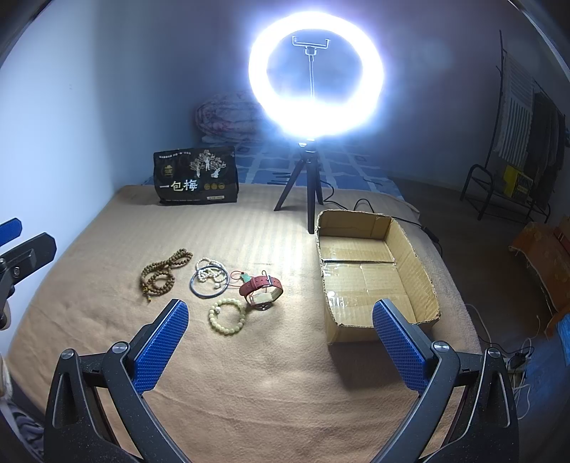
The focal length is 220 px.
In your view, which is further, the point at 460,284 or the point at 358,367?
the point at 460,284

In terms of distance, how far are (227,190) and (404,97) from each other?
162.8cm

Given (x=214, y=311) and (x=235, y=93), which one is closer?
(x=214, y=311)

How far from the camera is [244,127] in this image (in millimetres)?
1112

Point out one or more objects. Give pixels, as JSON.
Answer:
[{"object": "red leather-strap watch", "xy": [262, 290]}]

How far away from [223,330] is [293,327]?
10.2 centimetres

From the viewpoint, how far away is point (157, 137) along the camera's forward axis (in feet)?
2.660

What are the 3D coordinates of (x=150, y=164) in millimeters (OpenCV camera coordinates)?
(-570, -315, 807)

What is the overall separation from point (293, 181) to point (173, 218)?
0.319m

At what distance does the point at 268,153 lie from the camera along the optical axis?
0.986 metres

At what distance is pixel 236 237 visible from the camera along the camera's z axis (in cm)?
46.9

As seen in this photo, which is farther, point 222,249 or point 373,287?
point 222,249

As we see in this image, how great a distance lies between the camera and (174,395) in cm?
20.5

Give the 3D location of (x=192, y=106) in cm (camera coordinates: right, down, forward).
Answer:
(-51.5, -76.0, 104.8)

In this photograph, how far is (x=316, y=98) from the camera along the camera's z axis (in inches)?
14.57

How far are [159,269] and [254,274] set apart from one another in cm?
18.9

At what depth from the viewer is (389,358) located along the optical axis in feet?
0.833

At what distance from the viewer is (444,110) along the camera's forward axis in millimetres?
1205
